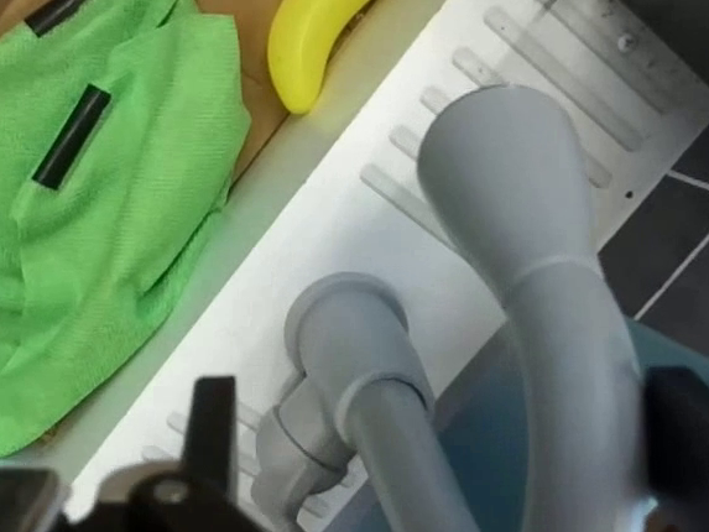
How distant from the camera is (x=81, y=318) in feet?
1.282

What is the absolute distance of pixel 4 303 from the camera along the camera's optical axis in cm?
41.3

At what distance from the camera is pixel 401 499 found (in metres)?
0.242

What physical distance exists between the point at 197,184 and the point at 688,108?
0.667 ft

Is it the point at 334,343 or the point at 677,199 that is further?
the point at 677,199

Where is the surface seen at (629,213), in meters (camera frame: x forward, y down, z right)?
(0.385, -0.021, 0.112)

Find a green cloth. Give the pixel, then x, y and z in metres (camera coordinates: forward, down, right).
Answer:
[107, 204], at (0.400, -0.027, -0.111)

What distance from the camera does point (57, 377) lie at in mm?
405

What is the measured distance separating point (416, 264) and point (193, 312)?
9.4cm

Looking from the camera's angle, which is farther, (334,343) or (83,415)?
(83,415)

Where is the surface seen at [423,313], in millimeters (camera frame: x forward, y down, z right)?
(381, 20, 28)

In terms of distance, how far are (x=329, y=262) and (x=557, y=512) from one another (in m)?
0.212

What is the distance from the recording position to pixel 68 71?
403 mm

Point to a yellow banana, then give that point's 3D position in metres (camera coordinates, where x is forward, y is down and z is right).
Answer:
(335, 6), at (0.415, -0.116, -0.009)

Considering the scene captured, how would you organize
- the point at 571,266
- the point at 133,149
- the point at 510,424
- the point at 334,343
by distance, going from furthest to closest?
the point at 133,149
the point at 334,343
the point at 510,424
the point at 571,266

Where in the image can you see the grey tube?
(573, 402)

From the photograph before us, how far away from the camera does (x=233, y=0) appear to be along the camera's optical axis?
420 millimetres

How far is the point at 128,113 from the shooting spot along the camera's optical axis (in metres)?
0.394

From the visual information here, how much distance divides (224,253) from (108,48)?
0.108 metres

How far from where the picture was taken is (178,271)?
41.6 centimetres
